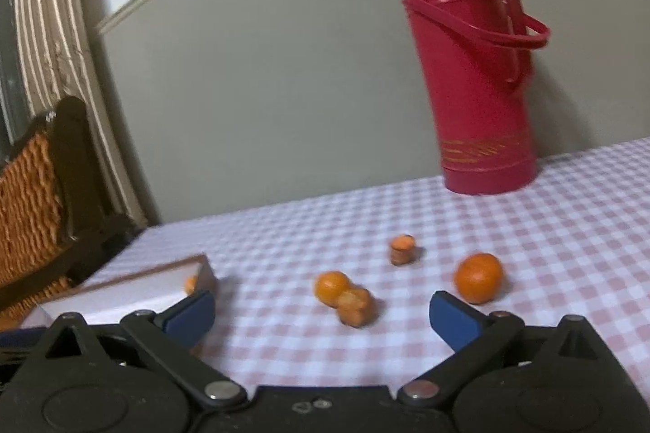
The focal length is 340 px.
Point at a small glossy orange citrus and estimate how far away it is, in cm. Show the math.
Location: (330, 285)
Edges: (320, 300), (341, 272)
Size in the image = sqrt((341 - 320)**2 + (300 - 272)**2) = 35 px
Actual size ~ 3.1 cm
Depth = focal length * actual size / size in the image = 340 * 3.1 / 35 = 30.1 cm
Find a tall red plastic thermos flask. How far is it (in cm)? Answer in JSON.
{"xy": [485, 110], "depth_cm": 38.2}
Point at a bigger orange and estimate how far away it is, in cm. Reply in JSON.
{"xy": [480, 275], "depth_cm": 23.1}
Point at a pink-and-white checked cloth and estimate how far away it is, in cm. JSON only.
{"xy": [596, 240], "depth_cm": 25.0}
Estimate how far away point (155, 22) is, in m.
0.60
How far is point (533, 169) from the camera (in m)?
0.41
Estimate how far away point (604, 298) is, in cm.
18.7
